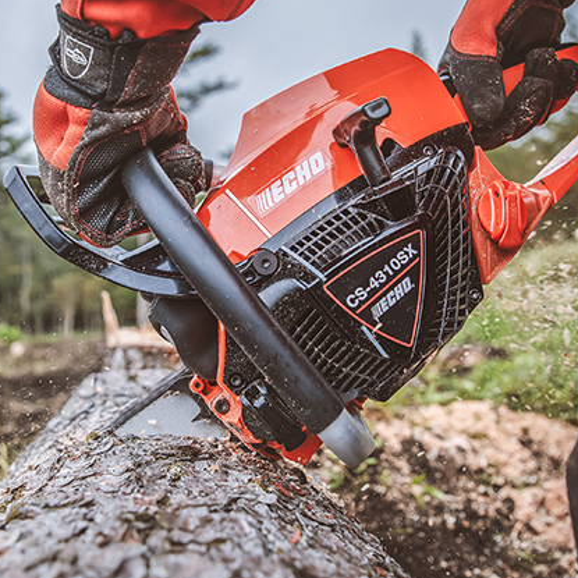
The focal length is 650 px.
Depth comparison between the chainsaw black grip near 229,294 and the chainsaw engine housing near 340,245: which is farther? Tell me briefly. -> The chainsaw engine housing sits farther back.
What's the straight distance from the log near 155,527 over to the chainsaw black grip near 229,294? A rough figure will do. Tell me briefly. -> Close to 0.13 metres.
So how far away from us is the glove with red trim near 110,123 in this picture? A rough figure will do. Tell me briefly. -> About 0.40 metres from the camera.
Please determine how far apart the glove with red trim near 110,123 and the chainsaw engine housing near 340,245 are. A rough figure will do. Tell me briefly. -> That's roughly 0.17 metres.
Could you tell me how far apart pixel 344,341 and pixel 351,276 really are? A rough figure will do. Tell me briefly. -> They're about 0.05 metres apart.
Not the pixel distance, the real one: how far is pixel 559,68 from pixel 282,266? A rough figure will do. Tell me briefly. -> Roughly 0.32 metres.
